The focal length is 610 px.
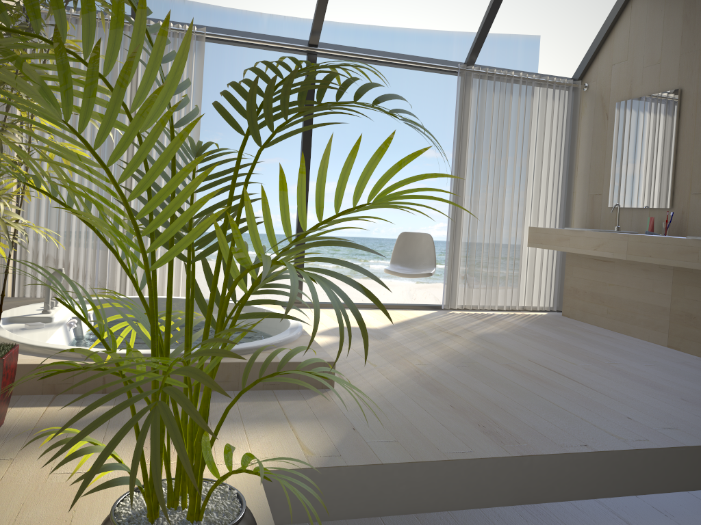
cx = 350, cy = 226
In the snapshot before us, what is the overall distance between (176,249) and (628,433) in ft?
6.93

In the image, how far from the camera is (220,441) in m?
2.05

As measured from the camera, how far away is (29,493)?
5.30 feet

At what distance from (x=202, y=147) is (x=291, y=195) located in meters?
13.8

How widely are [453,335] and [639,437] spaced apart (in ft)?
6.04

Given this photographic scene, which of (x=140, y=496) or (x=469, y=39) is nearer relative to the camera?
(x=140, y=496)

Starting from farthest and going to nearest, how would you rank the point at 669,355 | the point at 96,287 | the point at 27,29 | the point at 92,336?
the point at 96,287
the point at 669,355
the point at 92,336
the point at 27,29

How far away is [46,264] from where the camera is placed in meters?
4.27

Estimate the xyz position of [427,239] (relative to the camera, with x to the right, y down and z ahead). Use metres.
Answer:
(0.61, 0.11, 4.82)

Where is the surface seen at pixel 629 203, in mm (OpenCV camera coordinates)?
(2214, -181, 4809)

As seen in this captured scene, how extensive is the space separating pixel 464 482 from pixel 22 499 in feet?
4.35

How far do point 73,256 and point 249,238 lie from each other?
420 inches

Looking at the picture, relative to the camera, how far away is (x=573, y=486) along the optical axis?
2154 mm

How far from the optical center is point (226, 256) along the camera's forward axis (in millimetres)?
1103

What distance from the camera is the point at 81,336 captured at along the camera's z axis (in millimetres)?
3352

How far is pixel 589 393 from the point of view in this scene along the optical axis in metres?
2.94

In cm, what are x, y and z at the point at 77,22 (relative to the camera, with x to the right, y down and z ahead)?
(-194, -145, 430)

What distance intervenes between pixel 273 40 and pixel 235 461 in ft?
11.9

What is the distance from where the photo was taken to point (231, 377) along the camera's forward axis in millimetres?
2611

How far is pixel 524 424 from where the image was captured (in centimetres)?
242

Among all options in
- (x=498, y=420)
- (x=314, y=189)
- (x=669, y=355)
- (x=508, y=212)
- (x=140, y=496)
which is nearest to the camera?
(x=140, y=496)

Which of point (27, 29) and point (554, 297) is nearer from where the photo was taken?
point (27, 29)

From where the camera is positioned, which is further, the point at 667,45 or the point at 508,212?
the point at 508,212
